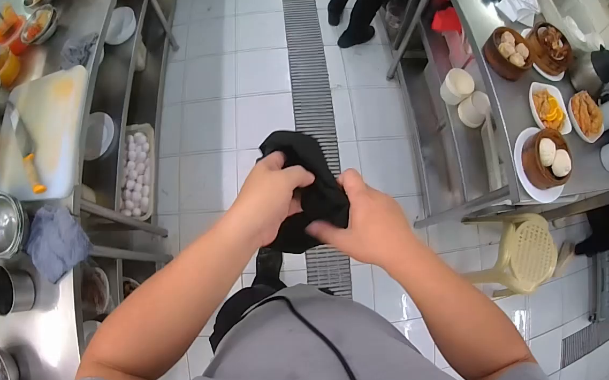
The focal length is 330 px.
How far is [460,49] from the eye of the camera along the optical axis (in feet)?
3.41

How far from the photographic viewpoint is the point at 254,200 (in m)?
0.36

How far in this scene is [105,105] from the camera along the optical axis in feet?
3.55

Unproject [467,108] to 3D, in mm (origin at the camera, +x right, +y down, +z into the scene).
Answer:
(586, -285, 1048)

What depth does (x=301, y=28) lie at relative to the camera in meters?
1.77

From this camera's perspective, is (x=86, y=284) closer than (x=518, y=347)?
No

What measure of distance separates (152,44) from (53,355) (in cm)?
157.6

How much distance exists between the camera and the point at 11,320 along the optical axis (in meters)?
0.58

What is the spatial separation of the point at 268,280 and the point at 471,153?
39.08 inches

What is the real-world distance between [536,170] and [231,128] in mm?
1321

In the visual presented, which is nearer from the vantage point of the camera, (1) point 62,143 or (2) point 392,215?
(2) point 392,215

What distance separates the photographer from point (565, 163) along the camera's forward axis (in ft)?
2.00

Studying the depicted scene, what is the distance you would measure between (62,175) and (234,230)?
2.078 ft

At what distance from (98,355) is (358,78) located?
1683 millimetres

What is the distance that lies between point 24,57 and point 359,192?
1257 millimetres

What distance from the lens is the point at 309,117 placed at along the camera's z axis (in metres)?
1.65

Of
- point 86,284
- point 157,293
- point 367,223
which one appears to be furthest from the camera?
point 86,284

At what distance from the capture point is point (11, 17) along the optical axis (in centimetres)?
68.5

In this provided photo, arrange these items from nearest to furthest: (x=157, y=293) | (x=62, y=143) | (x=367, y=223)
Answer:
1. (x=157, y=293)
2. (x=367, y=223)
3. (x=62, y=143)

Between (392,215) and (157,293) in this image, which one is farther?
(392,215)

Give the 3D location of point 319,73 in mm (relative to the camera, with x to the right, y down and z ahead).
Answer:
(83, -627, 1704)

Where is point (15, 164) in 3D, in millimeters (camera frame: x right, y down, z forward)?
(-798, -67, 649)

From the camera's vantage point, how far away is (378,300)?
1468mm
